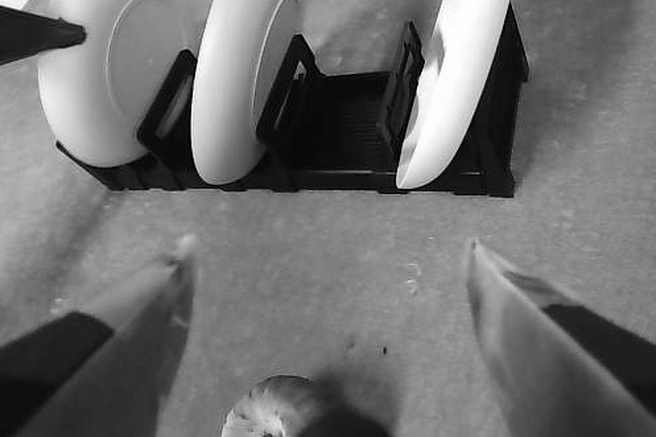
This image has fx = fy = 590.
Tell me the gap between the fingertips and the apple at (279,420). About 0.230 m.
